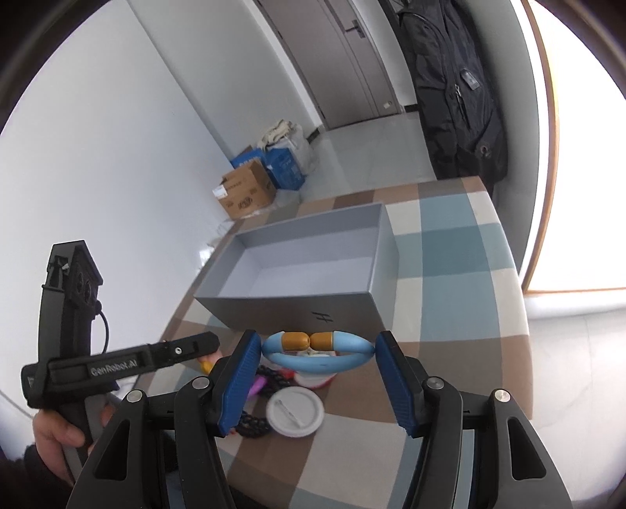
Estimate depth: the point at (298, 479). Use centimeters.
Approx. 12.3 cm
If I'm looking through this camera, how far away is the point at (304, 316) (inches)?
Approx. 7.0 in
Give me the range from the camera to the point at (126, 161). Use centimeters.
Approx. 74.3 cm
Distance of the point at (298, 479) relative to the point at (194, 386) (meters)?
Approx. 0.125 m
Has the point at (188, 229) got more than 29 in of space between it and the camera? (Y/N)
Y
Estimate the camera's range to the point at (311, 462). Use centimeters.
Approx. 13.1 cm
